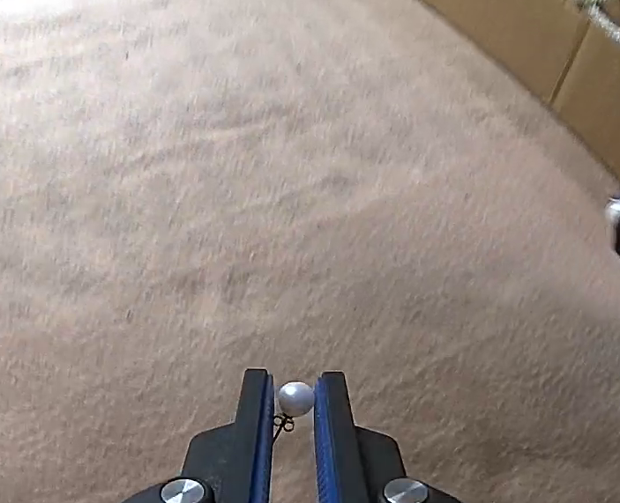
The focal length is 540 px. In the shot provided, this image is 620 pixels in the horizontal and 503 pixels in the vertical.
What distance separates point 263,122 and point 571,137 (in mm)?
155

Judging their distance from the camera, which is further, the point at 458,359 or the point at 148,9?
the point at 148,9

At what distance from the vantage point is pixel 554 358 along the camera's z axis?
18.5cm

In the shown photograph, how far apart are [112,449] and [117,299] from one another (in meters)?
0.05

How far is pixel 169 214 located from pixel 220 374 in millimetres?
64

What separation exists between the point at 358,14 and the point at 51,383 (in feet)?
0.79

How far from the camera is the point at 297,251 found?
19.4 centimetres

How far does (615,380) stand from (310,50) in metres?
0.20

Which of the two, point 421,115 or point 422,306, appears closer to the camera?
point 422,306

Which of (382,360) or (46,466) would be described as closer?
(46,466)

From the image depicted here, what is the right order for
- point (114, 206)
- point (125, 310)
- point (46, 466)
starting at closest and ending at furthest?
point (46, 466) → point (125, 310) → point (114, 206)

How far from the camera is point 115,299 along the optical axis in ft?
0.57

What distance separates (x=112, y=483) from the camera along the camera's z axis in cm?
14.3

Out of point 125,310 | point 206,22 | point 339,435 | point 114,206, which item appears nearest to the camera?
point 339,435

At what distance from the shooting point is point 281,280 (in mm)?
187

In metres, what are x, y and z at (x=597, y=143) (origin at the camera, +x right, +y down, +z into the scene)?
(0.143, -0.054, 0.240)

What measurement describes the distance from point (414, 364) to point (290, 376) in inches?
1.64

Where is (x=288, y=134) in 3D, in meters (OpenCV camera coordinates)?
(-0.009, -0.049, 0.224)

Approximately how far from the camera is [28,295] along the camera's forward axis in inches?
6.68

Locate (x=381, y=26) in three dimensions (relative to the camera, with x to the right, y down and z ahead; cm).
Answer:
(4.0, -12.3, 27.9)

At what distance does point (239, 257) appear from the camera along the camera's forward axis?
0.19m

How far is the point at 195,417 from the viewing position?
0.16m

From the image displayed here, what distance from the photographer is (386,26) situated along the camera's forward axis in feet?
0.92
